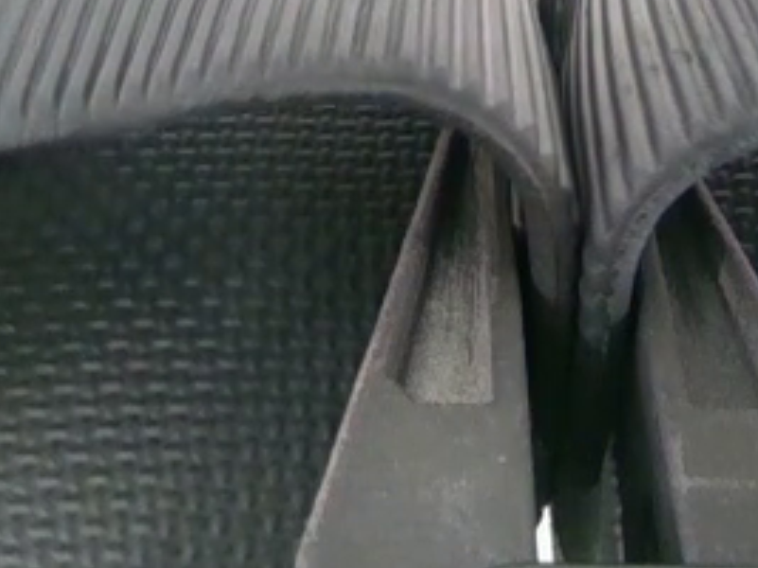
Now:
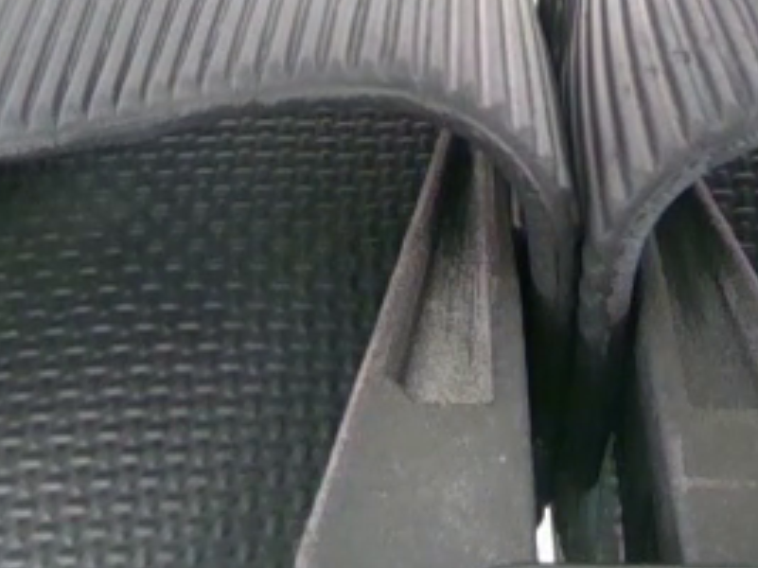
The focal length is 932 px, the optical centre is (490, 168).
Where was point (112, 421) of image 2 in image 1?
moved
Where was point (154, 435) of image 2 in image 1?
moved
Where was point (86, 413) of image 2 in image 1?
moved
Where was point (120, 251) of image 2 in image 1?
moved
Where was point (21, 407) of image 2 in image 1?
moved
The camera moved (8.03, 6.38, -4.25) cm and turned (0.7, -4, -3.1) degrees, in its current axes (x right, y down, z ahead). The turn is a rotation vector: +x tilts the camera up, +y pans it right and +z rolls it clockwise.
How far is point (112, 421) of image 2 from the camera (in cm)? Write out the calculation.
Same point in image 1: it moved, so can't triangulate
Estimated depth ≈ 10.0 cm
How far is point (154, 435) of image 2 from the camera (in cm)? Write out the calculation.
Same point in image 1: it moved, so can't triangulate
Estimated depth ≈ 10.0 cm
